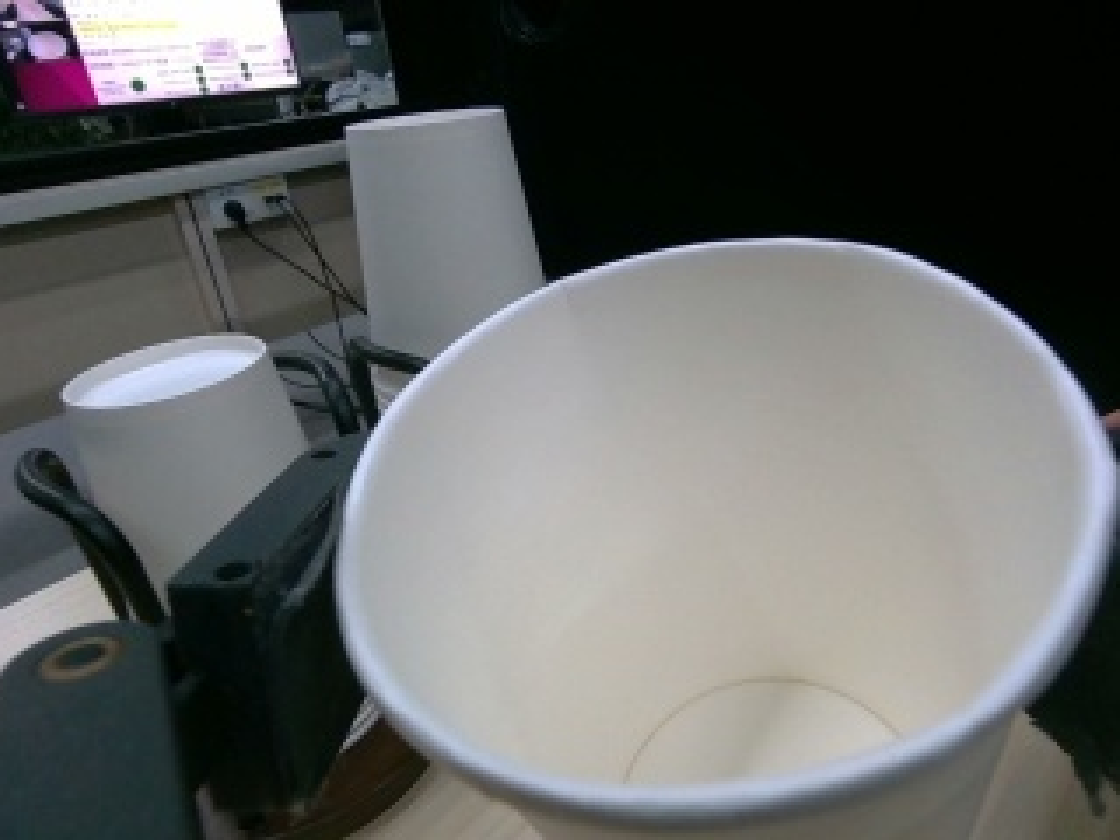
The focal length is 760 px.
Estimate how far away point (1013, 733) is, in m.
0.25
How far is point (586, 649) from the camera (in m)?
0.11
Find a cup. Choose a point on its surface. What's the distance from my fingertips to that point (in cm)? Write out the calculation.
Where the fingertips would meet: at (680, 470), depth ~ 11.4 cm
Cup: at (729, 526), depth ~ 11.8 cm
Forward = object depth - fingertip depth = 11.8 - 11.4 = 0.4 cm
Right of the fingertips ~ 0.8 cm
Down from the fingertips ~ 0.9 cm
Distance = sqrt(forward**2 + right**2 + down**2) = sqrt(0.4**2 + 0.8**2 + 0.9**2) = 1.3 cm
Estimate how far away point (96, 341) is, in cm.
138.3
